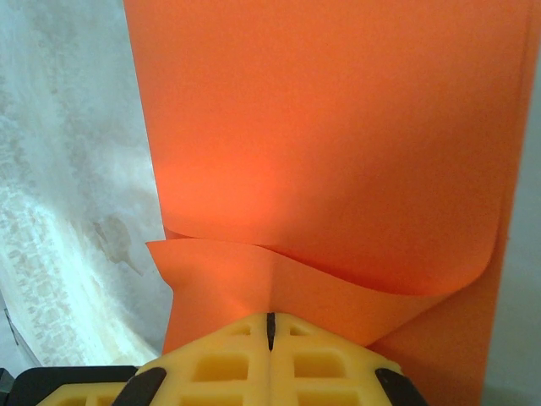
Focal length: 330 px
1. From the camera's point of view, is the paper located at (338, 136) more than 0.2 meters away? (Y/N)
N.
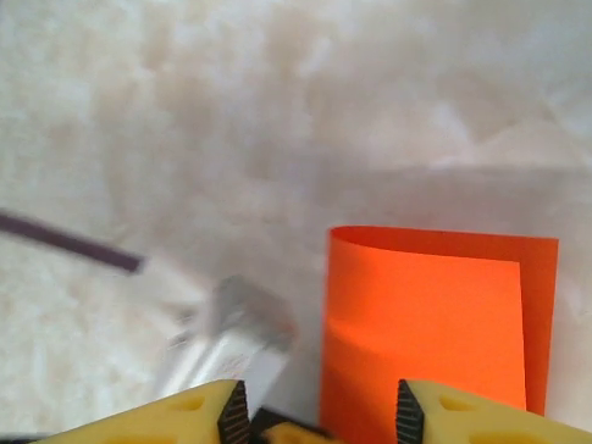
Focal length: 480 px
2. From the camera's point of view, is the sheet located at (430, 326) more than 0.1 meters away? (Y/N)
Y.
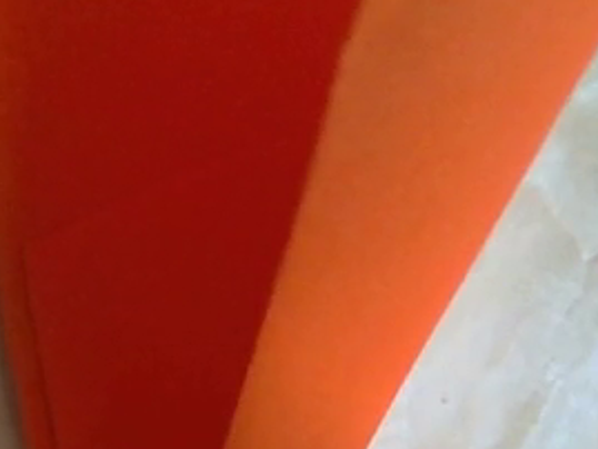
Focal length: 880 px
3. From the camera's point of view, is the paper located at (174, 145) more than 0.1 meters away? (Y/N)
N.
